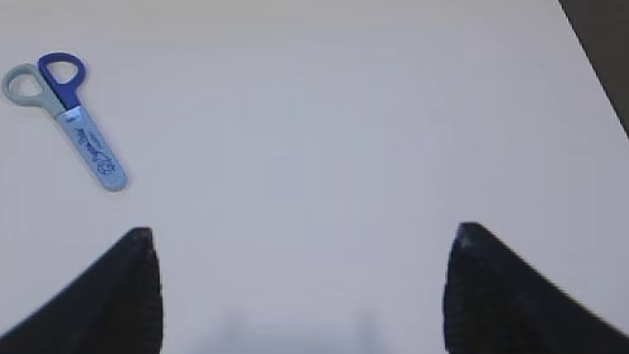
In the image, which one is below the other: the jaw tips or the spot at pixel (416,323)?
the spot at pixel (416,323)
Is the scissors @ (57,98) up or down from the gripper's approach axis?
down
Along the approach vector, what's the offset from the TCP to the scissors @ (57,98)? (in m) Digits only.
0.285
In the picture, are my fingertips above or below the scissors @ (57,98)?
below
